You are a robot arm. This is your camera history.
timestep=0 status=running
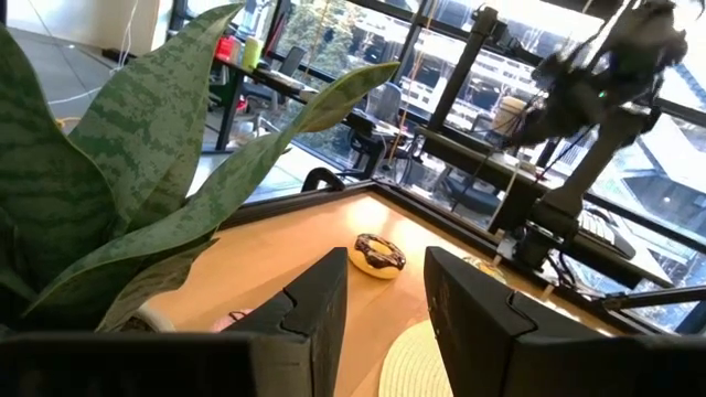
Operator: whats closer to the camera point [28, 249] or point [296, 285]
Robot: point [296, 285]
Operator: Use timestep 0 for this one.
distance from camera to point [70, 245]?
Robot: 122 millimeters
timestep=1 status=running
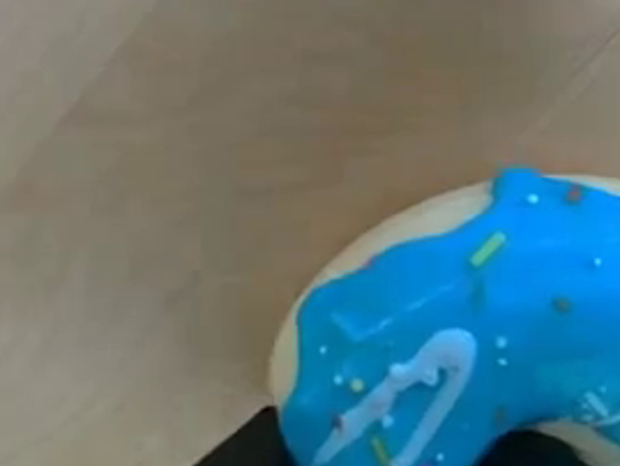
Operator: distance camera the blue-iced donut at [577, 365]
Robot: 80 millimeters
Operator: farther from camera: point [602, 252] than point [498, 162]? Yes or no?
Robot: no
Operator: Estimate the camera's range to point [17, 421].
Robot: 117 millimeters
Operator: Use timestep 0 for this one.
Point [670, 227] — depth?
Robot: 3316 millimeters
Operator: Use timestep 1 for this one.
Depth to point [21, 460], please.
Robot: 119 millimeters
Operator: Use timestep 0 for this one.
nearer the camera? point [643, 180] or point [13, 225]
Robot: point [13, 225]
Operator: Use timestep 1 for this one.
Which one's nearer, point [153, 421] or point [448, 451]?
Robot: point [448, 451]
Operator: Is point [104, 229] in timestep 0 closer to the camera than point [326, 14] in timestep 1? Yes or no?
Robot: no
